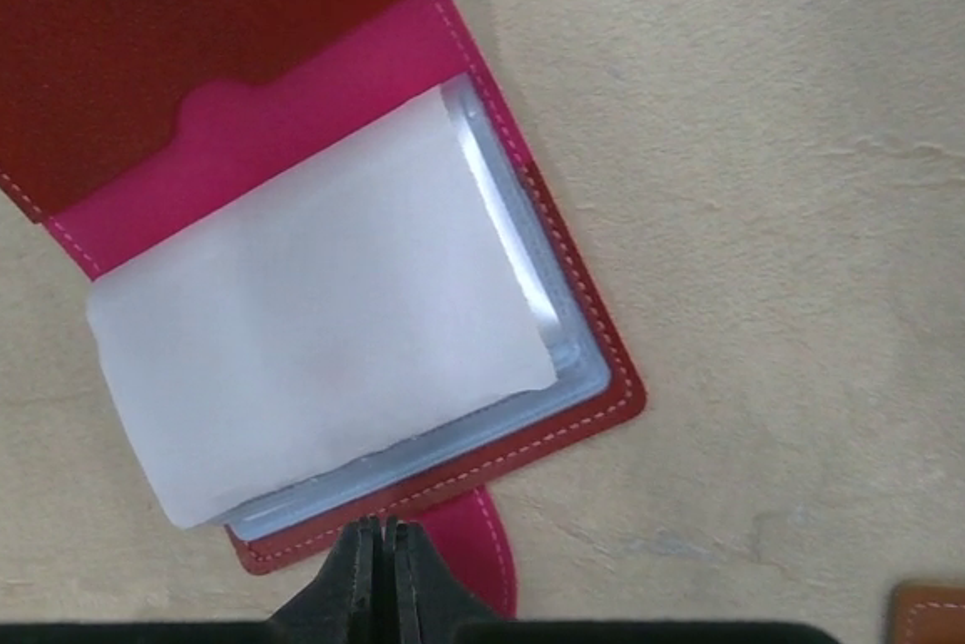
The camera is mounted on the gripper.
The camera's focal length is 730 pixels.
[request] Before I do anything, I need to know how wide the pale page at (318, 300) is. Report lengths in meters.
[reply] 0.060
